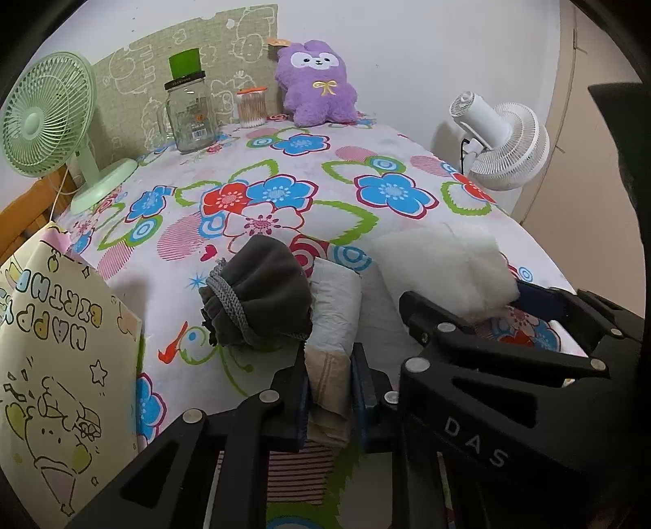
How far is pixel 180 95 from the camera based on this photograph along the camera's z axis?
26.0cm

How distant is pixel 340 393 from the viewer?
91mm

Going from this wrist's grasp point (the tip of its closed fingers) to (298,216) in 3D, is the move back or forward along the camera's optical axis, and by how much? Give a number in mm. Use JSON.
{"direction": "forward", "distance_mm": 74}

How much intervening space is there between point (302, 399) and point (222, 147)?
0.40m

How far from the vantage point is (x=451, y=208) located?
21.6cm

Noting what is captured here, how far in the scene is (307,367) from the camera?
95 millimetres

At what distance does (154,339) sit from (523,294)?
244mm

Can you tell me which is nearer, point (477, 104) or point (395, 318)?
point (395, 318)

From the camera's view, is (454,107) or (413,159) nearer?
(413,159)

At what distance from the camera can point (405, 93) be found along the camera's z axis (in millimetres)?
492

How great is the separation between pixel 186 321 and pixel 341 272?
10.4 centimetres

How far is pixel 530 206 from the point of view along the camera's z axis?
841mm

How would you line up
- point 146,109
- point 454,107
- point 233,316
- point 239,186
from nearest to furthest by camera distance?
point 233,316 < point 239,186 < point 146,109 < point 454,107

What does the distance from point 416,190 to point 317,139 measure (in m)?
0.19

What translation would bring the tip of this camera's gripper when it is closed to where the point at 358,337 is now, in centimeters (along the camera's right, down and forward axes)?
(1.7, -0.6, 0.6)

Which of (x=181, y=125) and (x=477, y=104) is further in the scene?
(x=477, y=104)

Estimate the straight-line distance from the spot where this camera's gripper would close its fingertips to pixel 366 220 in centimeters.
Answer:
11.6

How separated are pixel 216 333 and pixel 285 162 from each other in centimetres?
24.0

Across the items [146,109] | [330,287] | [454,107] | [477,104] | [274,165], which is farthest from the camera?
[454,107]

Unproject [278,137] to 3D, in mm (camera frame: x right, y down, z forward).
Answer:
(-78, -233, 342)

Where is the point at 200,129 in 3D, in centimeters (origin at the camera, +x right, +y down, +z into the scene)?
(-21.1, -25.6, 31.6)

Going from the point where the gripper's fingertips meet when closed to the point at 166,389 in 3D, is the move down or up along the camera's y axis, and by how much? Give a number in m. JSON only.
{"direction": "down", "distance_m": 0.026}

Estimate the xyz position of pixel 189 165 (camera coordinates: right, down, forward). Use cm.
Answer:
(-20.7, -17.8, 30.2)

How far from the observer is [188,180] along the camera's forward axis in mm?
268

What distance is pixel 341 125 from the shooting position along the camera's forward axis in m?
0.38

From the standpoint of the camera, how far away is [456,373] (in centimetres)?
6.1

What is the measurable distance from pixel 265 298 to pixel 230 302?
1.7 cm
